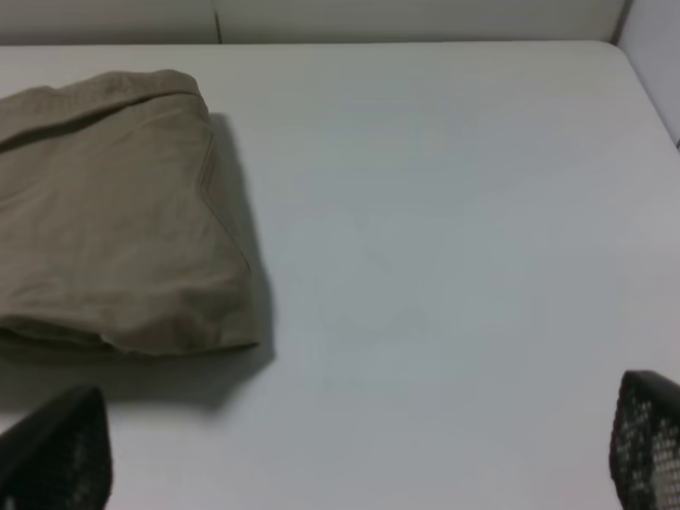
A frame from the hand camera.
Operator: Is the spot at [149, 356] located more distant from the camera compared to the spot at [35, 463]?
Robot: yes
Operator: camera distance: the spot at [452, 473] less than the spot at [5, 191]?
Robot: yes
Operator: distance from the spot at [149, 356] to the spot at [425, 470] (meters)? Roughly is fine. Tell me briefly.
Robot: That's roughly 0.19 meters.
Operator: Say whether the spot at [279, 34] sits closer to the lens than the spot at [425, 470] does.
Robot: no
